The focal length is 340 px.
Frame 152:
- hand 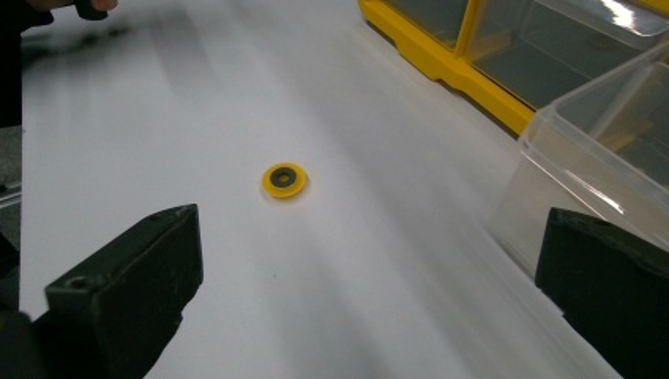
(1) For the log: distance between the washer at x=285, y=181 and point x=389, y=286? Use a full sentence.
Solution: The estimated distance from point x=389, y=286 to the washer at x=285, y=181 is 9.8 centimeters.
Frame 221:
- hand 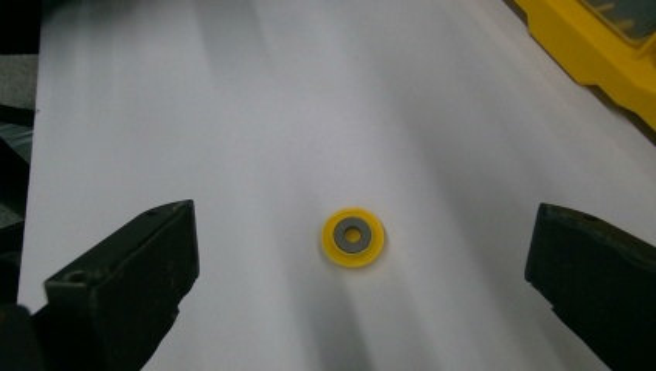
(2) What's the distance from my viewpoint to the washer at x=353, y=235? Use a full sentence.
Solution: Along the camera's viewing axis, the washer at x=353, y=235 is 16.2 centimeters out.
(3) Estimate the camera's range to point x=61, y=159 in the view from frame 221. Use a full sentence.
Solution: Looking through the camera, point x=61, y=159 in the view from frame 221 is about 20.1 centimeters away.
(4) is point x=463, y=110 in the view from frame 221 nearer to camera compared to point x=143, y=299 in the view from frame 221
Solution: no
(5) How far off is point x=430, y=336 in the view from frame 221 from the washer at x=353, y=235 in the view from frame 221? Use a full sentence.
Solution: As the crow flies, the washer at x=353, y=235 in the view from frame 221 to point x=430, y=336 in the view from frame 221 is 5.5 centimeters.
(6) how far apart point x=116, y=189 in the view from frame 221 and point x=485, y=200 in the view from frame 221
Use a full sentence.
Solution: The straight-line distance between point x=116, y=189 in the view from frame 221 and point x=485, y=200 in the view from frame 221 is 19.9 centimeters.
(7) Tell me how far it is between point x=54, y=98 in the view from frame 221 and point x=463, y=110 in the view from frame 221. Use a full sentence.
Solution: Measured in 3D, the distance from point x=54, y=98 in the view from frame 221 to point x=463, y=110 in the view from frame 221 is 26.5 centimeters.
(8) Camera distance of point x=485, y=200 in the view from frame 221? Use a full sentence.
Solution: The camera is separated from point x=485, y=200 in the view from frame 221 by 16.9 centimeters.
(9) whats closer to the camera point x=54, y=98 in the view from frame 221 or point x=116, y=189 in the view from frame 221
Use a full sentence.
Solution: Comparing point x=54, y=98 in the view from frame 221 and point x=116, y=189 in the view from frame 221, the smaller distance from the camera belongs to point x=116, y=189 in the view from frame 221.
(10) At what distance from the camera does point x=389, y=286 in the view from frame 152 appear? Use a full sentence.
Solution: The camera is separated from point x=389, y=286 in the view from frame 152 by 19.2 centimeters.
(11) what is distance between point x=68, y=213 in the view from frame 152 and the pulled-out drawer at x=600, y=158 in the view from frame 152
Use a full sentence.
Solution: Going straight from point x=68, y=213 in the view from frame 152 to the pulled-out drawer at x=600, y=158 in the view from frame 152 covers 29.0 centimeters.
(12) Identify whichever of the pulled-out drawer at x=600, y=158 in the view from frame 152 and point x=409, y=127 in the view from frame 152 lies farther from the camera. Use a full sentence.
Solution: Of the pulled-out drawer at x=600, y=158 in the view from frame 152 and point x=409, y=127 in the view from frame 152, the more remote from the camera is point x=409, y=127 in the view from frame 152.
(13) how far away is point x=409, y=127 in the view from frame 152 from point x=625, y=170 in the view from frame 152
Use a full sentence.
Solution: The actual distance between point x=625, y=170 in the view from frame 152 and point x=409, y=127 in the view from frame 152 is close to 16.8 centimeters.
